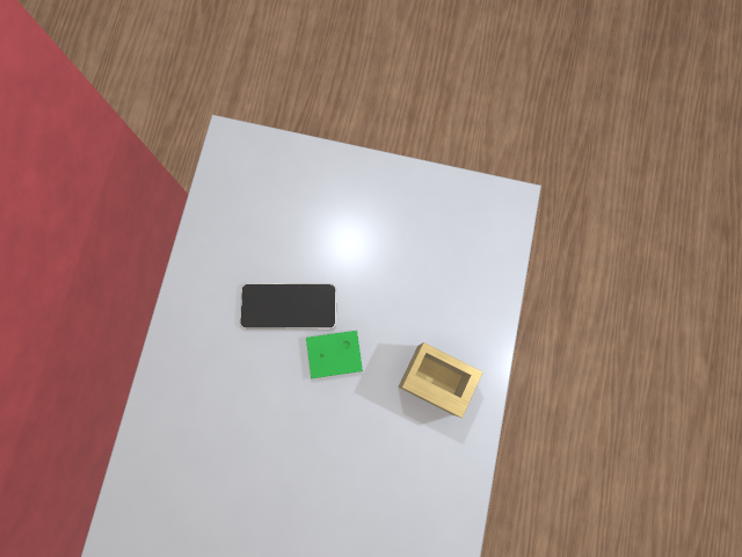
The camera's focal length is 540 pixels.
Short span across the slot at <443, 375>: 36 mm
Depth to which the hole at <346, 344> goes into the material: 7 mm
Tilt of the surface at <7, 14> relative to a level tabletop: 90 degrees
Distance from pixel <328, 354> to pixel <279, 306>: 107 mm
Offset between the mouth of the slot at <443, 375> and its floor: 67 mm
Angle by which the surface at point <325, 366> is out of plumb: 90 degrees
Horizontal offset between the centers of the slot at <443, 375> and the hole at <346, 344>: 147 mm
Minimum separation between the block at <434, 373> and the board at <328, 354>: 60 mm
